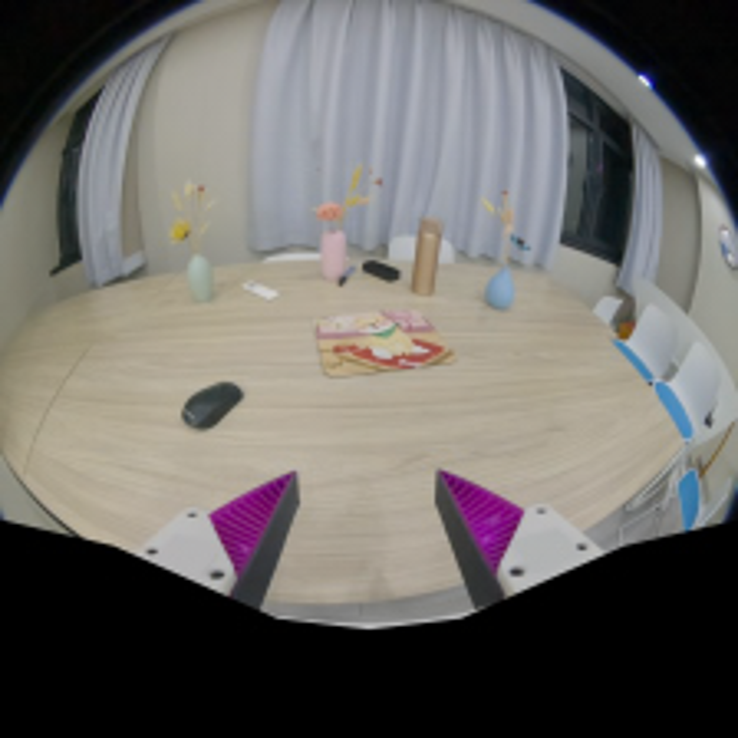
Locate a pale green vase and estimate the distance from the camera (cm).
(x=199, y=278), 62.4 centimetres
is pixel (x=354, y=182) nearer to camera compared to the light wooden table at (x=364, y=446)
No
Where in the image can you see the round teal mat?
Not in frame
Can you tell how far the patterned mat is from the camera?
57.7 centimetres
